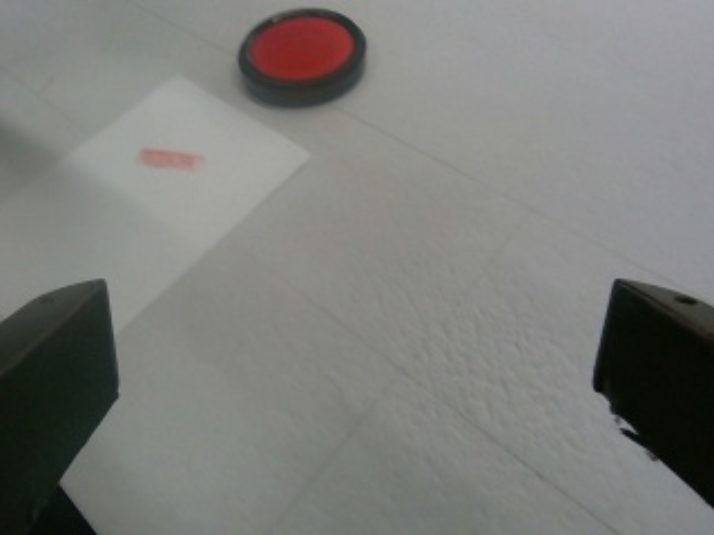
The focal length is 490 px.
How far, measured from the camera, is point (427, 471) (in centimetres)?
16.0

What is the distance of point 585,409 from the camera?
0.559ft

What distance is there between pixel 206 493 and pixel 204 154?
15.4 centimetres

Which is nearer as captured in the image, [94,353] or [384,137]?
[94,353]

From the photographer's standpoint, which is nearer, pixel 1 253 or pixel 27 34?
pixel 1 253

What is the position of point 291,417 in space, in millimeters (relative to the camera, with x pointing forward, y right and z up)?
(169, -23, -53)

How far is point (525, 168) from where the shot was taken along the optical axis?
0.739 feet

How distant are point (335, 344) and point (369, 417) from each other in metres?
0.03

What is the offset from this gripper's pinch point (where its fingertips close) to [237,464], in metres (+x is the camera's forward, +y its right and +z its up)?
(0.048, -0.038, -0.061)

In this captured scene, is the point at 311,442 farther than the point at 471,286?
No

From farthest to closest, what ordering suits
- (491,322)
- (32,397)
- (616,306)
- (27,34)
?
(27,34)
(491,322)
(616,306)
(32,397)

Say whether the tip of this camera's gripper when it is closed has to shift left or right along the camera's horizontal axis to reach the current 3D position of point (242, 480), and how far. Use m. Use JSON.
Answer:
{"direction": "left", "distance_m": 0.036}

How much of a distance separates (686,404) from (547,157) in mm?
170

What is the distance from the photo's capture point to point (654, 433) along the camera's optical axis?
0.08 m

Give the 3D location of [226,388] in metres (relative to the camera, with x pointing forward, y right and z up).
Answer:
(0.174, -0.048, -0.045)

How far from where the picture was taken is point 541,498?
15.6 cm

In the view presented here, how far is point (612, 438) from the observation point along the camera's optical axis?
16.5 centimetres

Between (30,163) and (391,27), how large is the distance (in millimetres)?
212

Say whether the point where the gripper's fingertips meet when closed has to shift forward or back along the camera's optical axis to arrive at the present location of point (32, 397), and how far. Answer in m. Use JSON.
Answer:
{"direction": "back", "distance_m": 0.052}

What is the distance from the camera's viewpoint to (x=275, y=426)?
16.7 centimetres

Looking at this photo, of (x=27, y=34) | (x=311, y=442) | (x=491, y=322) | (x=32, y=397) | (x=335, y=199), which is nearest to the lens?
(x=32, y=397)

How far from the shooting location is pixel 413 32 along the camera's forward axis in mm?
279

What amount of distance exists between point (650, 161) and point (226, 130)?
0.20 meters

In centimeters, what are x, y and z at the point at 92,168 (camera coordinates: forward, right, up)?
(23.2, -13.3, 5.0)

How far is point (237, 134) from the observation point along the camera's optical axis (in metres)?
0.24

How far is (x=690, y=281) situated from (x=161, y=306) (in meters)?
0.20

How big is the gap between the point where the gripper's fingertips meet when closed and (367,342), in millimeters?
74
